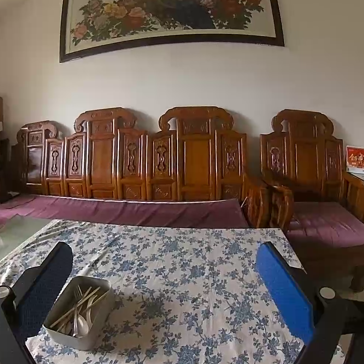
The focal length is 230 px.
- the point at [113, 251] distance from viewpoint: 76.0 centimetres
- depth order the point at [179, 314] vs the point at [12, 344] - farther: the point at [179, 314]
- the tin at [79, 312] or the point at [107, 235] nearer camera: the tin at [79, 312]
